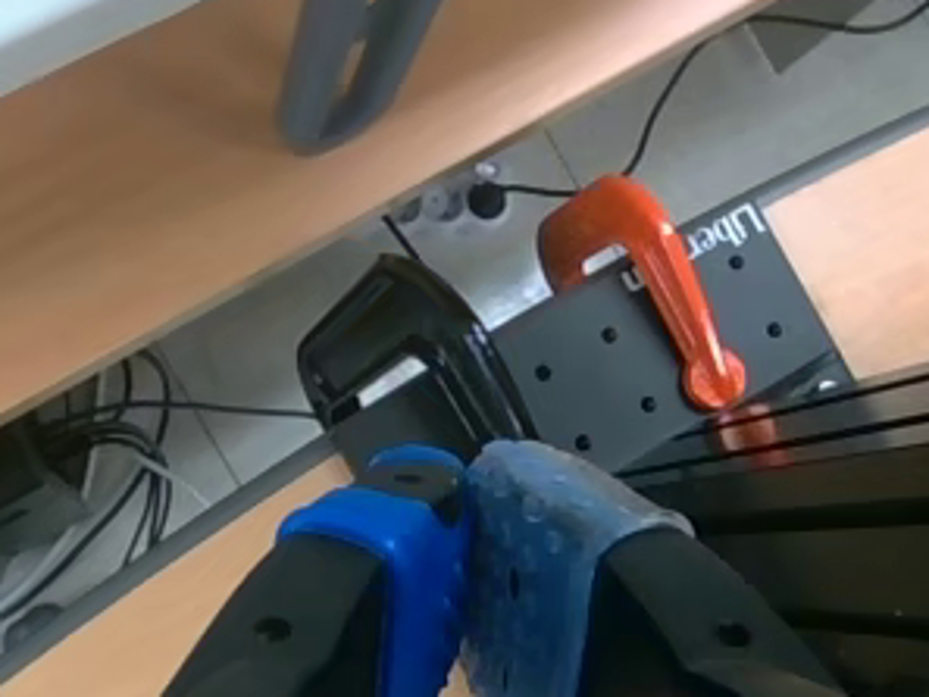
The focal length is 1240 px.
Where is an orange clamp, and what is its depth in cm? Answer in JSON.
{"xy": [611, 214], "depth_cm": 46.8}
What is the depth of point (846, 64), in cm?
131.6
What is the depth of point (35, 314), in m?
0.452
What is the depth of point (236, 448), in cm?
119.3
